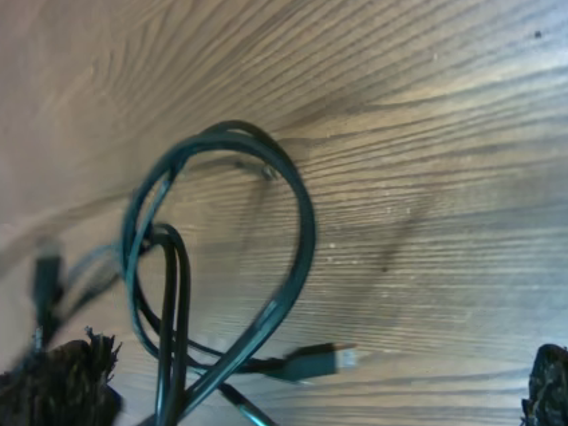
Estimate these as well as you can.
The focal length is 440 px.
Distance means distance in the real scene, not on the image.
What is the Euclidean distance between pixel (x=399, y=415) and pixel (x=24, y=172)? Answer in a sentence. Pixel (x=399, y=415) and pixel (x=24, y=172) are 22.4 inches apart.
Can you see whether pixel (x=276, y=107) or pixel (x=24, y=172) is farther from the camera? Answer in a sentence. In terms of distance to the camera, between pixel (x=276, y=107) and pixel (x=24, y=172) the larger belongs to pixel (x=24, y=172).
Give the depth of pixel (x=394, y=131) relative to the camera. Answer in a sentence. The image puts pixel (x=394, y=131) at a depth of 9.7 inches.
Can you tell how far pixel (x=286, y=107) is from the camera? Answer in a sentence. In this image, the depth of pixel (x=286, y=107) is roughly 11.6 inches.
